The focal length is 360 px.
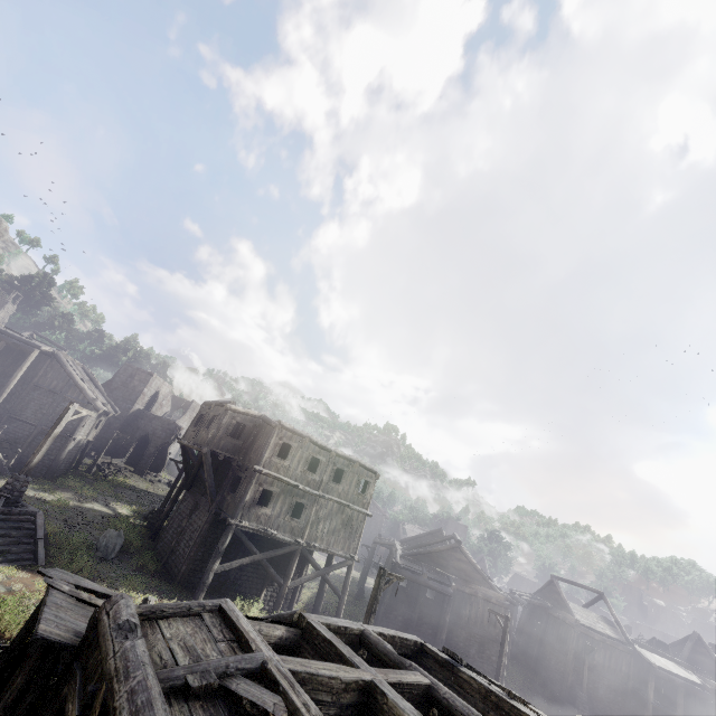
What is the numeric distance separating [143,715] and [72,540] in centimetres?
2028

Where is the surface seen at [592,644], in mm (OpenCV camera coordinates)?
(20837, 25512, 31828)

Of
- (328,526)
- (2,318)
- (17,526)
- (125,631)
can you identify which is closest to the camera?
(125,631)

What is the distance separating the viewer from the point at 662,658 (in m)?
31.5

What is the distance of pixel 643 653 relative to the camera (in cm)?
3077

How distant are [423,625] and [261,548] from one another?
15922mm

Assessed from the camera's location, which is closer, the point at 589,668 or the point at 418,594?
the point at 418,594

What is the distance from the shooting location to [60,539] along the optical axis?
17688 mm

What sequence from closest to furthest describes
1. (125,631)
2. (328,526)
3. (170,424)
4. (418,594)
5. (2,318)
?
(125,631)
(328,526)
(418,594)
(170,424)
(2,318)

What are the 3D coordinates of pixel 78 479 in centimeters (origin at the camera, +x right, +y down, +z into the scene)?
(-2256, 981, 2894)

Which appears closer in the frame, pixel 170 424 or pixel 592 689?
pixel 592 689

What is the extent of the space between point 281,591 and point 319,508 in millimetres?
4717

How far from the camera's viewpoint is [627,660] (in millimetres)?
31438

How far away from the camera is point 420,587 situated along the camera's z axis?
1148 inches

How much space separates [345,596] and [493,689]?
50.7 ft

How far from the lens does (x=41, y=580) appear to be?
13.9 meters

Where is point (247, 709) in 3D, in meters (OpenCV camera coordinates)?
(-1.54, 4.91, 4.99)

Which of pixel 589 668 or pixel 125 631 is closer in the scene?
pixel 125 631

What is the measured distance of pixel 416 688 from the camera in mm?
7840

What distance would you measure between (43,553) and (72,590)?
35.3 feet

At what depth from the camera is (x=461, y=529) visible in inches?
3014

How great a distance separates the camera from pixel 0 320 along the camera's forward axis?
6581 centimetres

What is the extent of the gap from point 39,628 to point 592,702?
42673 millimetres
